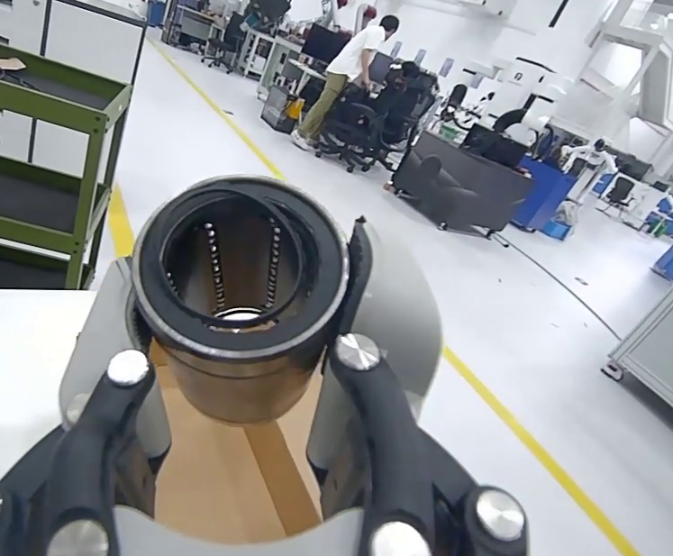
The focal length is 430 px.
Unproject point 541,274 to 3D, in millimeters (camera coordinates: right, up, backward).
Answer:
(1617, 33, -3679)

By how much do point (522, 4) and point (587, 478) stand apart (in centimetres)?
564.9

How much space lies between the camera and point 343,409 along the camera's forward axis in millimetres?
90

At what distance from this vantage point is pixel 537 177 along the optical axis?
433.1cm

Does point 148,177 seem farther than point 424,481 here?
Yes

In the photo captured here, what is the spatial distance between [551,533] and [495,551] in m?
1.734

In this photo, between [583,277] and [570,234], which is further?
[570,234]

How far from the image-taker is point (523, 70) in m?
3.555

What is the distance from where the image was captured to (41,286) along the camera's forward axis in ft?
3.665

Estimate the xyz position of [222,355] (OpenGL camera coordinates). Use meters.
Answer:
(-0.026, -0.017, -0.095)

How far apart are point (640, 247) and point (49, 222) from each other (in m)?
6.432

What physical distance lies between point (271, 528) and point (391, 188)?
3.775 meters

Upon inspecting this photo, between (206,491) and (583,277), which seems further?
(583,277)

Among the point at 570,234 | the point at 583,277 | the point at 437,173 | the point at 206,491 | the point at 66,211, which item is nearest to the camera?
the point at 206,491

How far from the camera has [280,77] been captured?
4.280 meters

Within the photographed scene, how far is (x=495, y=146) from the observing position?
357.0 cm

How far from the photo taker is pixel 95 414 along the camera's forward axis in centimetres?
7.4

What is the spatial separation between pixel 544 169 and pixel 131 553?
4794 mm

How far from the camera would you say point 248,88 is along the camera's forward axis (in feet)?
17.256

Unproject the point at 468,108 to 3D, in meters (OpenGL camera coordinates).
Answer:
(1.220, 1.584, -4.151)

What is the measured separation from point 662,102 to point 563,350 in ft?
8.025

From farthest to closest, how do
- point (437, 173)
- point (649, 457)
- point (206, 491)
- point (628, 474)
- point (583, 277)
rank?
point (583, 277), point (437, 173), point (649, 457), point (628, 474), point (206, 491)

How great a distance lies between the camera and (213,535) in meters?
0.436
